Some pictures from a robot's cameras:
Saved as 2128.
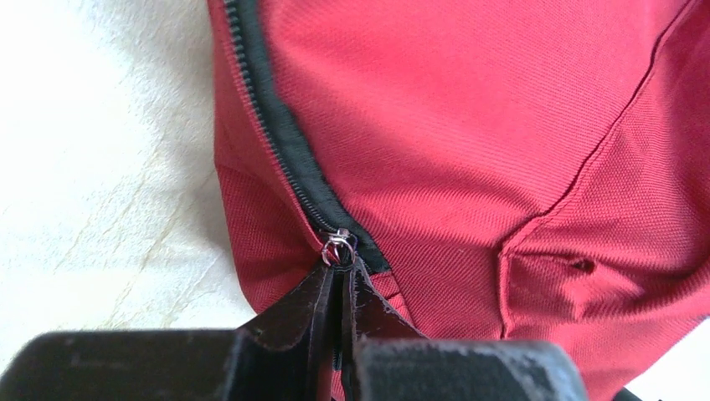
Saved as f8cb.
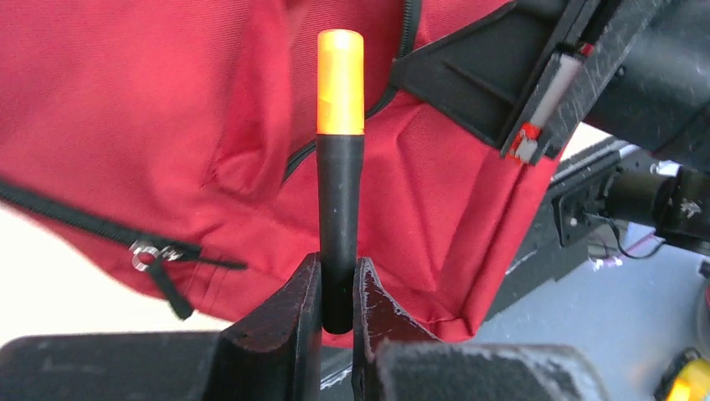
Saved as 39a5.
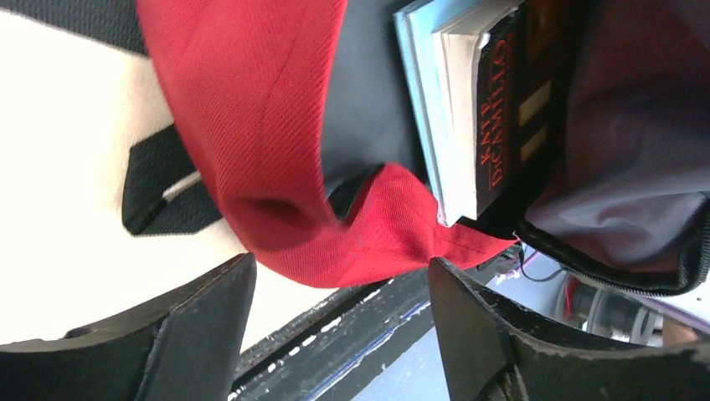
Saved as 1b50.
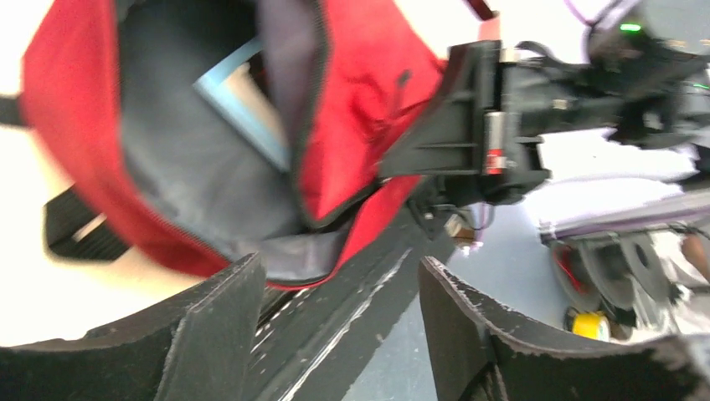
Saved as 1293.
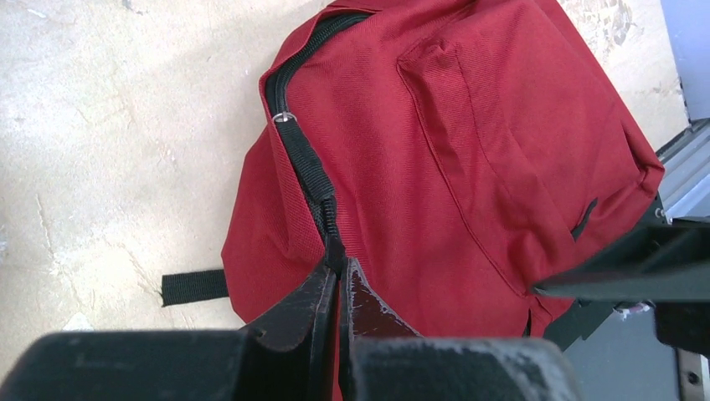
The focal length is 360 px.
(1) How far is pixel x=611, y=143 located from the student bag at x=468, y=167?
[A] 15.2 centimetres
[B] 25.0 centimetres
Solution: A
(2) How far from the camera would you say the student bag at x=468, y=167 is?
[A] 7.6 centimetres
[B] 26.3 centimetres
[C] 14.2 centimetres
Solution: B
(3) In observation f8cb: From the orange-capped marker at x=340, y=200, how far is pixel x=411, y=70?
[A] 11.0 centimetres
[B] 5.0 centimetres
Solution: A
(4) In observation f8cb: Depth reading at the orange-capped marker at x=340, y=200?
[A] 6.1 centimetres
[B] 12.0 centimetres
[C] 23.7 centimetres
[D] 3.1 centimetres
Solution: B
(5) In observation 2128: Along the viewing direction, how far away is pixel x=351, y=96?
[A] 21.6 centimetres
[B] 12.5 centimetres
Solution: B
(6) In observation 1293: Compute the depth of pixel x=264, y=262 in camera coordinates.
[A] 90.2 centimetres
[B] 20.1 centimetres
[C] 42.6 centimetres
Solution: B
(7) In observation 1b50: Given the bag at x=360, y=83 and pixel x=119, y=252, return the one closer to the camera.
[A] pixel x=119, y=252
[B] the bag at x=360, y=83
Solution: A
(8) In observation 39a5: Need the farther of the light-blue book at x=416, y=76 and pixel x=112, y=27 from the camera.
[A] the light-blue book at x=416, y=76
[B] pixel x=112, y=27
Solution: A
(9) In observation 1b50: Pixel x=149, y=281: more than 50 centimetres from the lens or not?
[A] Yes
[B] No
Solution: B
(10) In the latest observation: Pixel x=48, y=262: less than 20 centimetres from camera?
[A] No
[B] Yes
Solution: A
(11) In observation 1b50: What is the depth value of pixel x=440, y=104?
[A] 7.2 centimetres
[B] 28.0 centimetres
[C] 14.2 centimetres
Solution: B
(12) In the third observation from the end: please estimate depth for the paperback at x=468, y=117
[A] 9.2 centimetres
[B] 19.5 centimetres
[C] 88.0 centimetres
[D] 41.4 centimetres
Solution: B
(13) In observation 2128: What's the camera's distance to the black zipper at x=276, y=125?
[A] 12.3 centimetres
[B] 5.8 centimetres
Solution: A
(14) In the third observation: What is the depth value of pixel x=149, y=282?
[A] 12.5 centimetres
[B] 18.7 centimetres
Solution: B
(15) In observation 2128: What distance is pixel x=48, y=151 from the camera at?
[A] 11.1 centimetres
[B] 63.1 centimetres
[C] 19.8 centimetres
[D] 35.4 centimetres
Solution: A
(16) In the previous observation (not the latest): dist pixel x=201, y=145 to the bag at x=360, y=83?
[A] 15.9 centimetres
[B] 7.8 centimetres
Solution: A
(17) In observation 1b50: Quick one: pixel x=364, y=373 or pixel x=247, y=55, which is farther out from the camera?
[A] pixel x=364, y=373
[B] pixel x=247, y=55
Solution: A
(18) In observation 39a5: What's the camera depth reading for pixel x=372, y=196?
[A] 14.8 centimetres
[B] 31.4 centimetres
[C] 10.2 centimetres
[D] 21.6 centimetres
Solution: D
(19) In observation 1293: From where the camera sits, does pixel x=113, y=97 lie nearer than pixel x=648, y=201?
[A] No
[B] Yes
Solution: B
